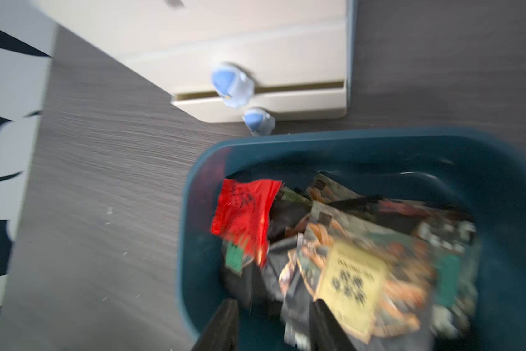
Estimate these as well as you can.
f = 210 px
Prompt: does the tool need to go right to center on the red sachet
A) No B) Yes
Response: A

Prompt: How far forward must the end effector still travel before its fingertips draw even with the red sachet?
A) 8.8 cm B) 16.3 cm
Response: A

